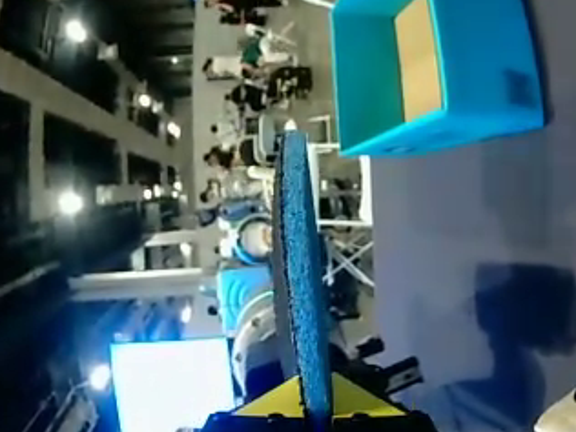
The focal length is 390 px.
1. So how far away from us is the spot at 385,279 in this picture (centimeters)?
87.9cm
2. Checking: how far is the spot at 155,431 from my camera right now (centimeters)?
169.6cm
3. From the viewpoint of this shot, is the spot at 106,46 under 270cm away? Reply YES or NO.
NO
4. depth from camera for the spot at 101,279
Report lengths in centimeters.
586.9cm
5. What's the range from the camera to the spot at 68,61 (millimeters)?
5688mm
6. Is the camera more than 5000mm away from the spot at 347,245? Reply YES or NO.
NO
